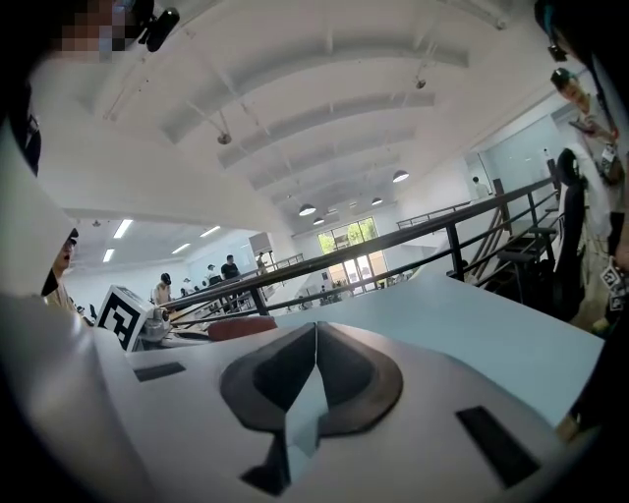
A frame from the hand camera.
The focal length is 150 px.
Q1. Judging by depth only, is the spot at pixel 185,244 nearer to the viewer than the spot at pixel 324,350?
A1. No

Q2. Quick check: how far is the spot at pixel 324,350 from the spot at pixel 398,255? (Unit: meters) Answer in a sentence.
A2. The distance is about 7.58 metres.

Q3. From the camera's point of view, which is nearer: the spot at pixel 398,255 or the spot at pixel 317,165? Tell me briefly.
A3. The spot at pixel 317,165, I think.

Q4. The spot at pixel 380,132 from the spot at pixel 317,165, distance? (Unit: meters) Tell me briefly.
A4. Roughly 2.21 metres.

Q5. Can you tell me which is farther away, the spot at pixel 240,122 or the spot at pixel 380,132? Answer in a sentence.
A5. That's the spot at pixel 380,132.

Q6. Estimate the true distance between the spot at pixel 240,122 and the spot at pixel 305,179. (Unit: meters) Tell me briefly.
A6. approx 2.89 metres

Q7. Say the depth of the spot at pixel 305,179. (Unit: meters) Answer in a sentence.
A7. The spot at pixel 305,179 sits about 4.86 metres away.

